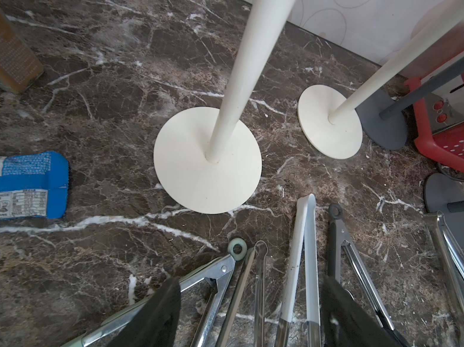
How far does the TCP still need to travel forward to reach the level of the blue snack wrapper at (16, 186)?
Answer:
9.3 cm
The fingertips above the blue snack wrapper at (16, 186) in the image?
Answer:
no
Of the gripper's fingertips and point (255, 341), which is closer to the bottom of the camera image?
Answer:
point (255, 341)
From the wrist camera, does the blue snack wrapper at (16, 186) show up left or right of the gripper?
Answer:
left
